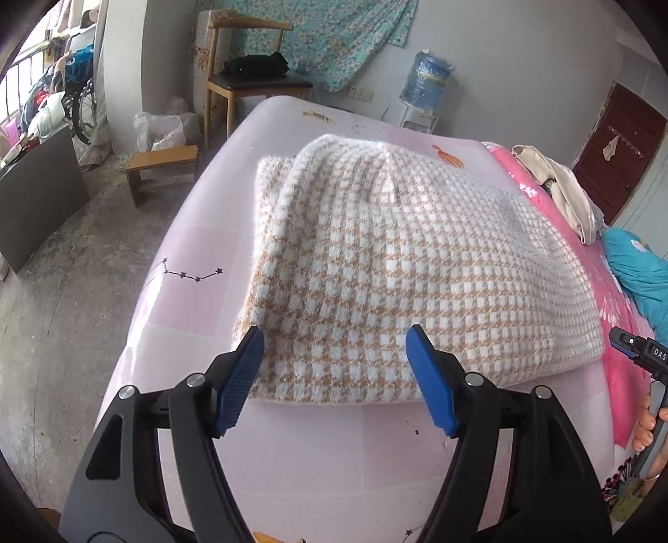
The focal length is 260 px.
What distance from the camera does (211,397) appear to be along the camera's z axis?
66 millimetres

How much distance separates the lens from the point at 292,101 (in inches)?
18.52

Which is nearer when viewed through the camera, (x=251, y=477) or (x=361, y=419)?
(x=251, y=477)

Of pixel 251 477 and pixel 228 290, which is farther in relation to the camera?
pixel 228 290

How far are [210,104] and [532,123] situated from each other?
8.187 feet

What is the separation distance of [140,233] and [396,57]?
1758 mm

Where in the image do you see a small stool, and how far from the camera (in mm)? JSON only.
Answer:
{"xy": [161, 157], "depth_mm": 734}

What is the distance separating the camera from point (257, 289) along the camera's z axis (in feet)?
0.476

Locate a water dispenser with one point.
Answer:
(426, 83)

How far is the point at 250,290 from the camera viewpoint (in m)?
0.148

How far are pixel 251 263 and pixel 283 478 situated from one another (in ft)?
0.522

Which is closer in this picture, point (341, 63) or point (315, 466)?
point (315, 466)

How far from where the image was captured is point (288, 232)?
171 millimetres

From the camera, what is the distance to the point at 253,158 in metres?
0.294

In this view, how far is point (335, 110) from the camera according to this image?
1.647ft

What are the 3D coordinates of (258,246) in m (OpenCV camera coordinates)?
(-0.057, -0.015, 0.185)

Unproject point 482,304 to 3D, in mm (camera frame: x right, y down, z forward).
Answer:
(119, 31, 183)

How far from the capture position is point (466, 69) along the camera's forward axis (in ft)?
4.108

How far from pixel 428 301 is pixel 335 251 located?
81 mm

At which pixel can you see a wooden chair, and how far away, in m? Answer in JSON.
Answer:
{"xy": [246, 83], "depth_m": 0.775}
